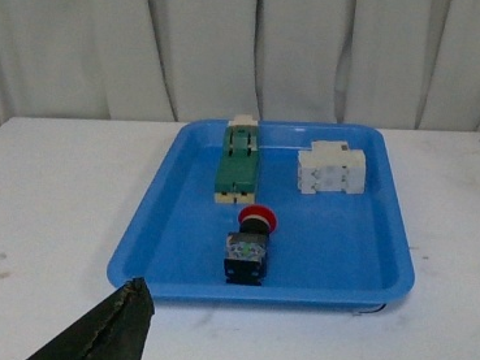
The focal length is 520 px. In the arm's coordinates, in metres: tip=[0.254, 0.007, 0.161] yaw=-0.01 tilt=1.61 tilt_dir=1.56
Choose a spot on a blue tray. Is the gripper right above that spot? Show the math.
Blue tray: at (338, 252)
Where the gripper would land: below the image
Offset right in the image ≈ 0.032 m
Offset up in the image ≈ 0.339 m
Image right, in the arm's axes = (cos(yaw), sin(yaw)) = (cos(-0.01), sin(-0.01)) = (1.000, -0.010)
Image up, in the arm's axes = (-sin(yaw), cos(yaw)) = (0.010, 1.000)
Move = offset right × image right + offset up × image up = 0.032 × (1.000, -0.010) + 0.339 × (0.010, 1.000) = (0.035, 0.339) m
New position = tip + move = (0.254, 0.007) + (0.035, 0.339) = (0.289, 0.346) m
Distance to move = √(0.035² + 0.339²) = 0.341 m
Lined up (within 0.02 m)? 0.341 ≥ 0.02, so no
